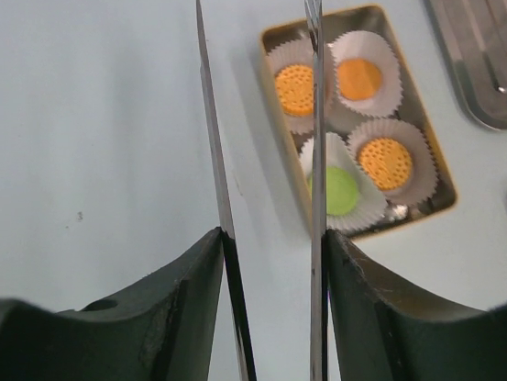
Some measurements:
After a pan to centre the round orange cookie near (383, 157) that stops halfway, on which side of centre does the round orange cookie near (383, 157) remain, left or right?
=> right
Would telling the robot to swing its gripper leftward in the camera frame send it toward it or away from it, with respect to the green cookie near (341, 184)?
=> away from it
